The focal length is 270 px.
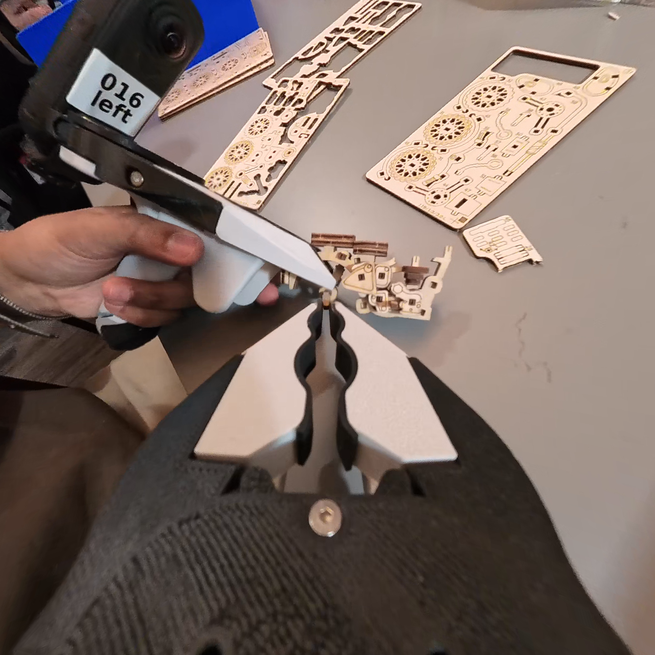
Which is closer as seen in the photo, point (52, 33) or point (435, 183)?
point (435, 183)

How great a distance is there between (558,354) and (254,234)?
0.160m

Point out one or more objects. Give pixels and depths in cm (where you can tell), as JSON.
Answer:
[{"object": "small wooden peg", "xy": [325, 302]}, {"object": "model", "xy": [386, 283], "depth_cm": 14.3}, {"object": "full parts sheet", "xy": [496, 134], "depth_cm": 19.7}, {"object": "small loose panel", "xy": [501, 248], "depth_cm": 16.3}, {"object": "grey table", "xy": [531, 354], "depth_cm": 13.9}]

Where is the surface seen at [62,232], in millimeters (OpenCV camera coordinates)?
(-132, -47, 137)

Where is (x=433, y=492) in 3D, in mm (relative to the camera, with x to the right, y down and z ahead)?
(22, 35, 58)

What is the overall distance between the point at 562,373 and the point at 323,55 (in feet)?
1.264

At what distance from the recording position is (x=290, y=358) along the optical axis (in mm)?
93

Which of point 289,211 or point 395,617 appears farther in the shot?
point 289,211

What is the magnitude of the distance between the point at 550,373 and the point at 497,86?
22.6cm

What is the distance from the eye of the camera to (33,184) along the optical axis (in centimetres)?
77.3

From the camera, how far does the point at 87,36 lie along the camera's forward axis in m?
0.130

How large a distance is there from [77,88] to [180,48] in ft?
0.189

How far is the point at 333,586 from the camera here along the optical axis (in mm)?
42

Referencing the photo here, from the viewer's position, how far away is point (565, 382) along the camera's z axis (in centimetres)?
13.1

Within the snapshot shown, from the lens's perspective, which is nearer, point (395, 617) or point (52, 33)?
point (395, 617)

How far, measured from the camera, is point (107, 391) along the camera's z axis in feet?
1.024

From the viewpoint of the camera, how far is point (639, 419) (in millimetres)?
118

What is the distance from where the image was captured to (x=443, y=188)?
0.192m
